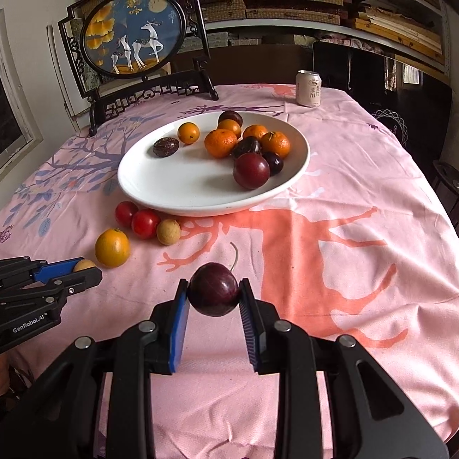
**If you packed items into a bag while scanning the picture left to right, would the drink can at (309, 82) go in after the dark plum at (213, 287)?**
yes

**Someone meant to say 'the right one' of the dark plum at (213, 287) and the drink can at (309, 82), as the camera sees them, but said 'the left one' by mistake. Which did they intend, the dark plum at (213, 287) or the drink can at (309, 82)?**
the drink can

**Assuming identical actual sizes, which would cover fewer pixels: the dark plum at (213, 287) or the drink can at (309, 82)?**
the drink can

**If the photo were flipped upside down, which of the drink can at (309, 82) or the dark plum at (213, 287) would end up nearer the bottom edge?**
the drink can

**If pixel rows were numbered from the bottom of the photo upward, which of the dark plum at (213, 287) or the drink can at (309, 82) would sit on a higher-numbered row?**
the drink can

